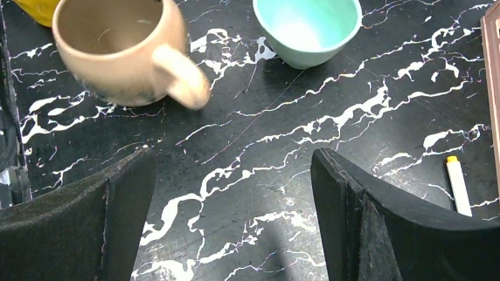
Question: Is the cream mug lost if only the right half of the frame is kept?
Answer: yes

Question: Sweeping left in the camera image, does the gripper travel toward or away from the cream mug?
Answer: toward

